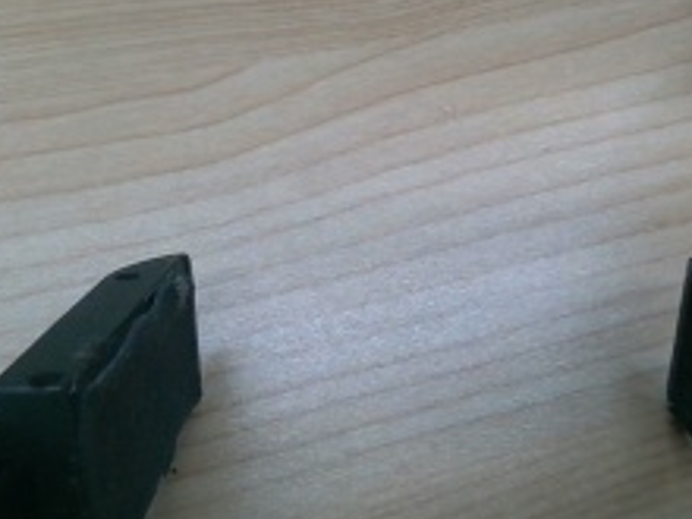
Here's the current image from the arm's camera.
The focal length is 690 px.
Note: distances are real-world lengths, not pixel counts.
Euclidean distance the point at (397, 410) to the point at (684, 11) - 0.11 m
Euclidean distance the point at (224, 215) to the point at (385, 413) - 0.04 m
Euclidean distance the point at (567, 240) to the point at (379, 99) - 0.05 m
